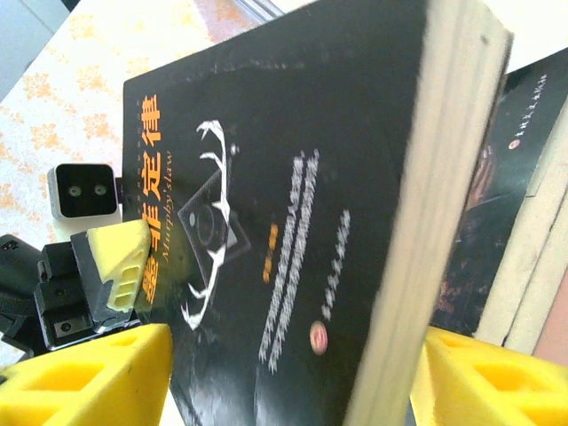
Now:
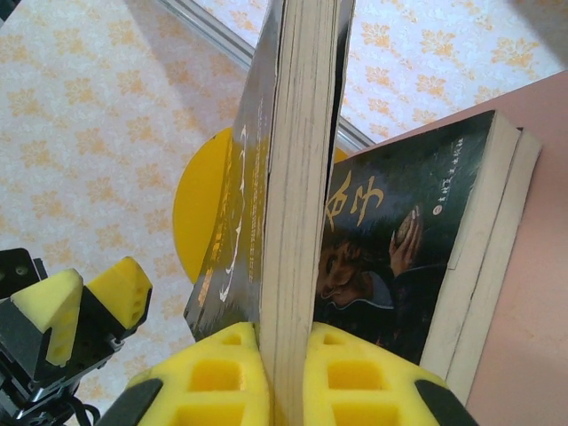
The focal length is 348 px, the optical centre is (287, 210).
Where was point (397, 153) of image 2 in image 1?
hidden
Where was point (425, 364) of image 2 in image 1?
[497, 289]
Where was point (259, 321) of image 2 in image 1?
moved
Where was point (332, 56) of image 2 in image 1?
moved
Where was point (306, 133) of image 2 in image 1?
moved
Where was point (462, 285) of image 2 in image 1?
[541, 214]
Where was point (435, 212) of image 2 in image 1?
[511, 147]
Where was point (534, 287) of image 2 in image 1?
out of view
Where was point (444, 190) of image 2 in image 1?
[522, 125]
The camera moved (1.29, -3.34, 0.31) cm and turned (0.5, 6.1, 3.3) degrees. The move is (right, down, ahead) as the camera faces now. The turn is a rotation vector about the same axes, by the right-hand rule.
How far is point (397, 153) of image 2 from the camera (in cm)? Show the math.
In image 1: hidden, so can't triangulate
Depth: about 21.6 cm
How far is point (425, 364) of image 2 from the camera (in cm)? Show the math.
In image 1: (497, 289)
Lens distortion: small
With the camera's turn undone = (497, 289) rotated by (-0.5, -6.1, -3.3) degrees = (454, 277)
Shift in y = 277 - 364 = -87 px
Pixels from centre = 277 - 210 = 67 px
Depth = (focal length * move down - pixels from centre * move ahead) / shift = (348 * (-3.34) - 67 * 0.31) / (-87) = (-1162.32 - 20.77) / (-87) = -1183.09 / (-87) = 13.6 cm
